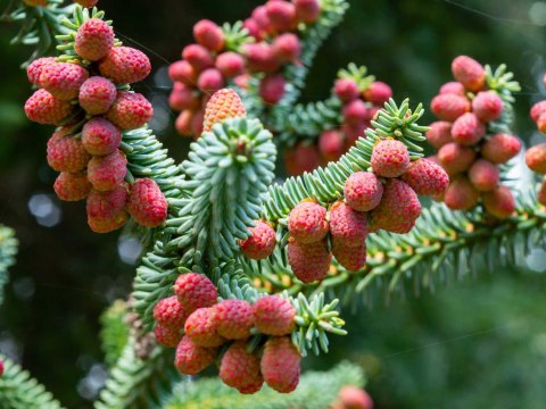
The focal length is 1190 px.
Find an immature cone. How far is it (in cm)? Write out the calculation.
Position in the image: (281, 365)
Edges: (276, 337), (284, 392)
Size in pixels = √((284 - 276)² + (392 - 337)²) = 56 px
Physical size ≈ 1.1 cm
Depth = focal length × physical size / size in pixels = 1190 × 1.1 / 56 = 23.4 cm
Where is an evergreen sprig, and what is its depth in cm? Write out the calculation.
Position in the image: (347, 164)
Edges: (264, 217), (423, 111)
Size in pixels = √((423 - 264)² + (217 - 111)²) = 191 px
Physical size ≈ 4.4 cm
Depth = focal length × physical size / size in pixels = 1190 × 4.4 / 191 = 27.4 cm
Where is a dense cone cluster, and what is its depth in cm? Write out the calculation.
Position in the image: (96, 127)
Edges: (77, 30), (116, 227)
Size in pixels = √((116 - 77)² + (227 - 30)²) = 201 px
Physical size ≈ 4.4 cm
Depth = focal length × physical size / size in pixels = 1190 × 4.4 / 201 = 26.0 cm
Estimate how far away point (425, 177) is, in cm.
26.7
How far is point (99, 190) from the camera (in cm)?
26.0
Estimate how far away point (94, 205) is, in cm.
26.3
